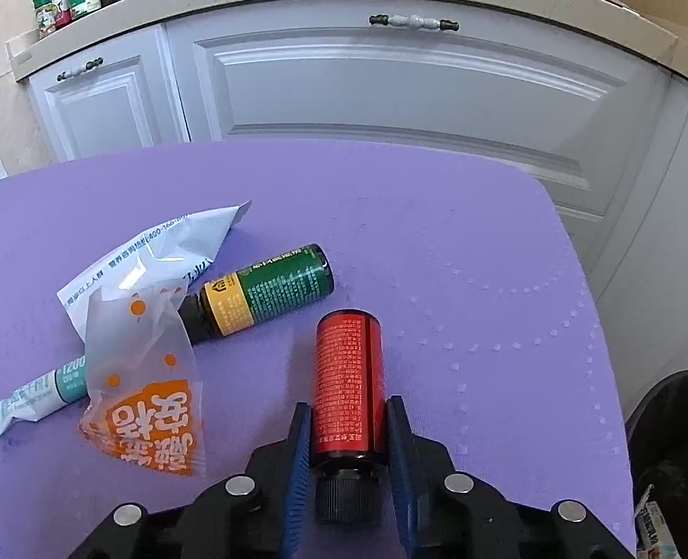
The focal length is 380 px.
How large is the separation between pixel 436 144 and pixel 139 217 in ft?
1.552

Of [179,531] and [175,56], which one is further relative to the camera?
[175,56]

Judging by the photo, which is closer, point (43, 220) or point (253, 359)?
point (253, 359)

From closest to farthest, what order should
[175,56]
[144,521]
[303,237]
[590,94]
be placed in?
[144,521]
[303,237]
[590,94]
[175,56]

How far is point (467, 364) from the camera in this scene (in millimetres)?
137

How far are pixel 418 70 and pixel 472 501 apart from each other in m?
0.547

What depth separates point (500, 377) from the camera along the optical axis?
132mm

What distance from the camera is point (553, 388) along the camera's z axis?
127 millimetres

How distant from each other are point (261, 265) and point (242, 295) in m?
0.016

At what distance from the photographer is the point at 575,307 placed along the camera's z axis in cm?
15.6

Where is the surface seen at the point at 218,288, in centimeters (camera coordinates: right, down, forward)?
(-4.9, 0.3, 14.1)

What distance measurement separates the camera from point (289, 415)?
12.4cm

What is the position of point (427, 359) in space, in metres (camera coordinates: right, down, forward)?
(0.032, 0.030, 0.140)

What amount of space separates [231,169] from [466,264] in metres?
0.175

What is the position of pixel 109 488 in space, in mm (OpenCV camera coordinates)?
(-86, 73, 101)

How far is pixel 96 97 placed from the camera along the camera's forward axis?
54.0cm

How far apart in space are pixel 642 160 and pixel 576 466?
0.622m

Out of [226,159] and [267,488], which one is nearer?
[267,488]

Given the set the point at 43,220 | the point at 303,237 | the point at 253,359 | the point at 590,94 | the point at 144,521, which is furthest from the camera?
the point at 590,94

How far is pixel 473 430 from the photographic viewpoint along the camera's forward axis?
117mm

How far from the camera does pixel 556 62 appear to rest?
0.412 m

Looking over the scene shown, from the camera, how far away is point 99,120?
0.577 meters

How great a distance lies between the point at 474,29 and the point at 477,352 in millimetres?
479
